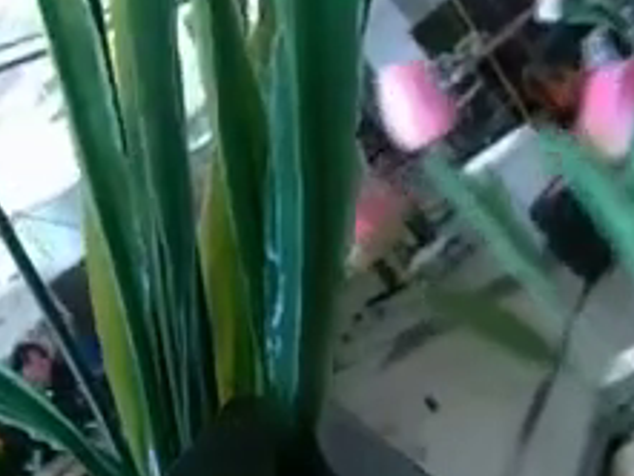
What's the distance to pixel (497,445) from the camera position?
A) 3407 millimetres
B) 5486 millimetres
A
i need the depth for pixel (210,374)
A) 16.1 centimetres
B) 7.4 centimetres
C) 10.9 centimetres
C
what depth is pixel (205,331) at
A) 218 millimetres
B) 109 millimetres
B
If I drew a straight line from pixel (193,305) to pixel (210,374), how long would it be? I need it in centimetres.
0.9 centimetres
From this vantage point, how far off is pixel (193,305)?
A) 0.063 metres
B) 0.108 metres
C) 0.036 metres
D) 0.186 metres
B
